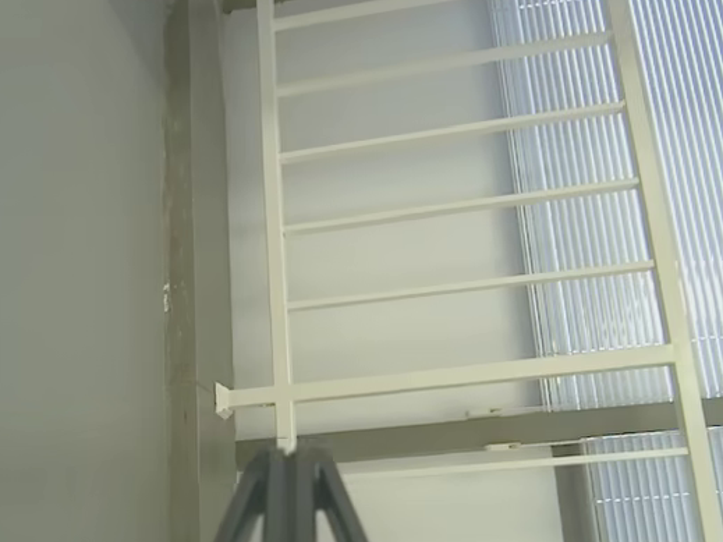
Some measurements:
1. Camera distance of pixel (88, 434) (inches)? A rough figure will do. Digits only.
39
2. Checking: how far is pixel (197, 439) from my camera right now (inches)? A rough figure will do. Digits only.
49
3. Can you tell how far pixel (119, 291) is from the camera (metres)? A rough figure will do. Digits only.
1.19
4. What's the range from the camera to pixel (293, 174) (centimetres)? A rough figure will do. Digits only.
149
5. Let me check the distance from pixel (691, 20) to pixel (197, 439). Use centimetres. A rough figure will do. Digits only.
132
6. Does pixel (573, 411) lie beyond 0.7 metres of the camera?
Yes.
